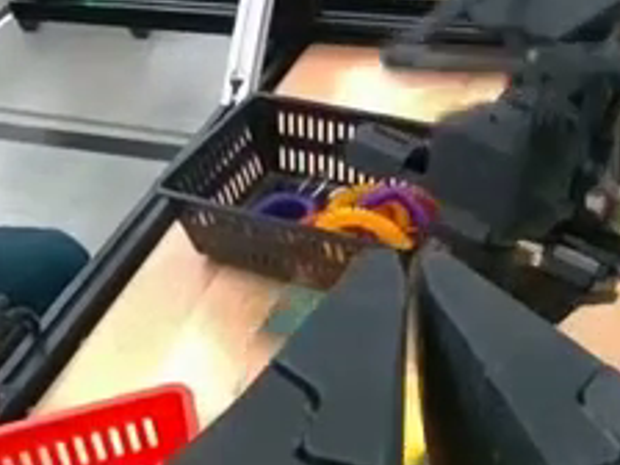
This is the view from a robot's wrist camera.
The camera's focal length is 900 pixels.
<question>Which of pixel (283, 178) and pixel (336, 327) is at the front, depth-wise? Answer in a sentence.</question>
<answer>Pixel (336, 327) is nearer.</answer>
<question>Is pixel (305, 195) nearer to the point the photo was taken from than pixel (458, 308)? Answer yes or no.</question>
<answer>No.</answer>
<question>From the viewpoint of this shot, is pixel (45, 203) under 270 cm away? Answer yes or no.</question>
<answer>Yes.</answer>
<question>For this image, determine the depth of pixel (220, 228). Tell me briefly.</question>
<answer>49 cm.</answer>
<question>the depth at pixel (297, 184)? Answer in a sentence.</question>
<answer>Its depth is about 56 cm.</answer>
